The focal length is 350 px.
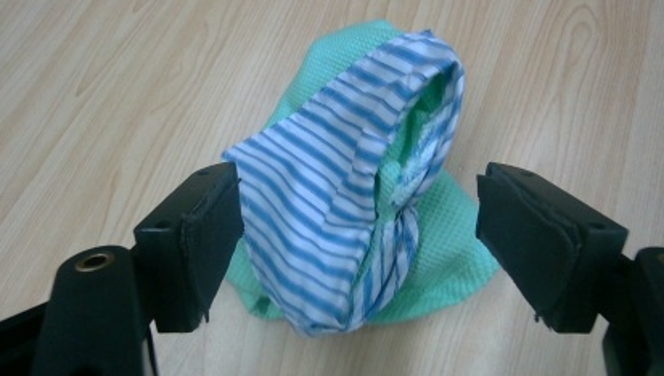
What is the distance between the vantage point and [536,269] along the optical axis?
0.262ft

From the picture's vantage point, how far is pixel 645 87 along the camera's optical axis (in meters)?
0.191

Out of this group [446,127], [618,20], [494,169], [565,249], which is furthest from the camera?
[618,20]

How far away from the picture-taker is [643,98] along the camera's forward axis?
189 mm

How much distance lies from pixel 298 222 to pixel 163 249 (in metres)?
0.103

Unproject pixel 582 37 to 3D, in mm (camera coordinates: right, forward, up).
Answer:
(150, 206, 90)

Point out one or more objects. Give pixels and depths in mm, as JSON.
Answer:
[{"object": "striped cloth", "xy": [348, 196], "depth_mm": 158}, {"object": "green cloth", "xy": [455, 262], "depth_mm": 152}]

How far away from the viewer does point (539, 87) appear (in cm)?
19.9

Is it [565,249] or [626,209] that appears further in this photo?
[626,209]

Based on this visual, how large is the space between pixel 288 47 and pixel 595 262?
21.1 centimetres

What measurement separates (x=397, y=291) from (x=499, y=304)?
0.190ft

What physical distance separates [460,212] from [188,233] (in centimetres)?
12.0

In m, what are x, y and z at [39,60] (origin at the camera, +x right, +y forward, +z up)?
(-0.214, 0.256, 0.094)

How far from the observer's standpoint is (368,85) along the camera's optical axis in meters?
0.156

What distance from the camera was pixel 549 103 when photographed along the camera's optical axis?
7.70 inches

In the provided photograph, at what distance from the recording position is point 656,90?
190 millimetres

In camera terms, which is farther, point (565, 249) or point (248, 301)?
point (248, 301)

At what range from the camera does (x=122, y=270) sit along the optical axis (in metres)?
0.067
